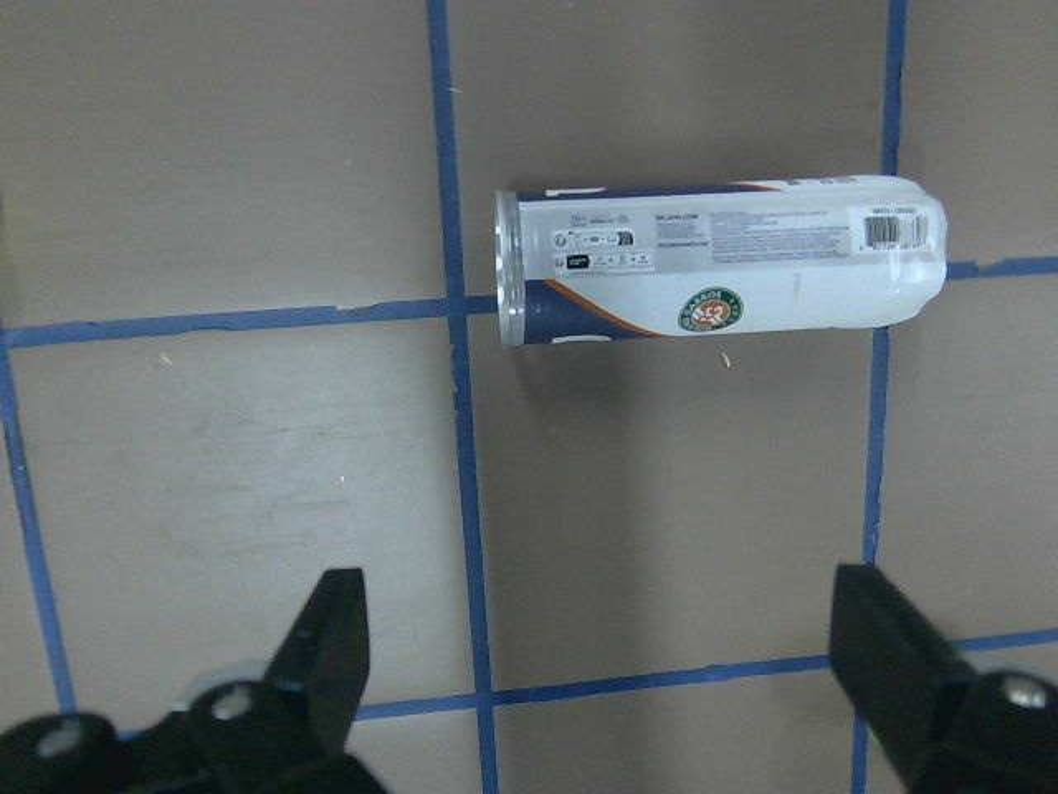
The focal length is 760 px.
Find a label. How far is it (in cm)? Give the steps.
Location: (728, 248)
Edges: (778, 212), (780, 259)
Size in pixels = √((780 − 778)² + (259 − 212)²) = 47 px
Actual size ≈ 2.1 cm
Distance from the camera = focal length × actual size ÷ size in pixels = 760 × 2.1 ÷ 47 = 34.0 cm
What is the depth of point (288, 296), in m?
0.38
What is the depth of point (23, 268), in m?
0.36
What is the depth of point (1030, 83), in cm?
37.1
